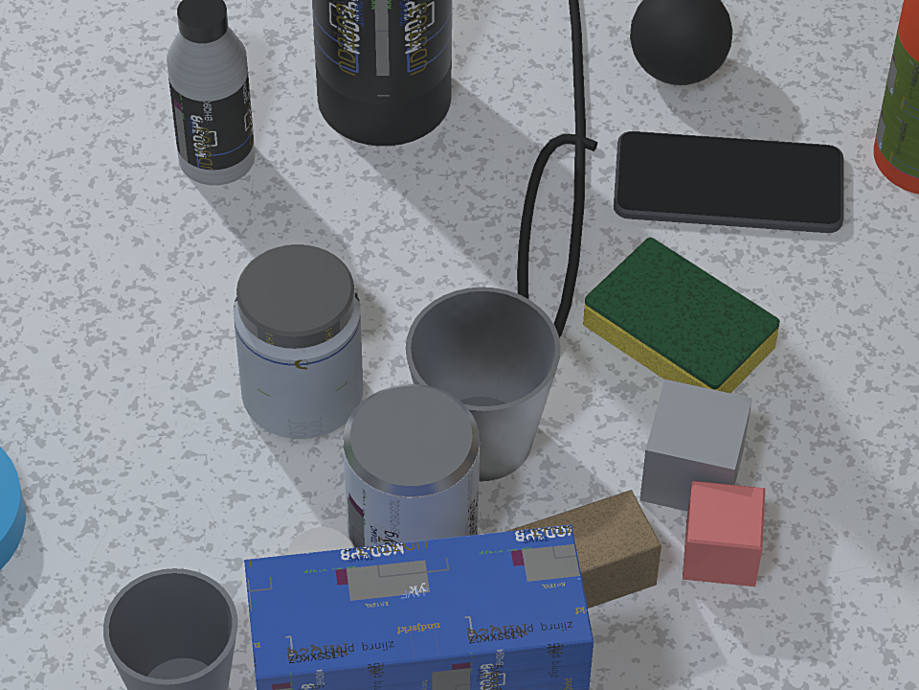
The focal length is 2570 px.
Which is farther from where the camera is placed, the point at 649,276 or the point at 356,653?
the point at 649,276

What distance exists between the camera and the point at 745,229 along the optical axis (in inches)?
63.58

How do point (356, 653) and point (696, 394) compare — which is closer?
point (356, 653)

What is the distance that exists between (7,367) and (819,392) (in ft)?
1.604

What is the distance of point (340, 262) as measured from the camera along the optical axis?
57.63 inches

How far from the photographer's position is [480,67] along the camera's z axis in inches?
66.82

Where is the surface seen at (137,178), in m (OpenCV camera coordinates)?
(-0.205, -0.106, 1.636)

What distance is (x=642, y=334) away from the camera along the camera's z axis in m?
1.529

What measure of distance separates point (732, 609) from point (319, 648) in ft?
1.116

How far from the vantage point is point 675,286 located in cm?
155.2

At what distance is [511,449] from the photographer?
57.93 inches

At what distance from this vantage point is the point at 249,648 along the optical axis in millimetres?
1429

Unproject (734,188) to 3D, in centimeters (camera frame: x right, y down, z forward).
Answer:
(17.4, -9.9, 162.5)

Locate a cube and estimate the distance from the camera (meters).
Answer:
(724, 534), 1.428 meters

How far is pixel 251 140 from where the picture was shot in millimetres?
1627

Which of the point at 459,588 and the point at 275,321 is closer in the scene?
the point at 459,588

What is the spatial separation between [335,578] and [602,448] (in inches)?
13.36

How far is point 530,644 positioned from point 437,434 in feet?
0.720
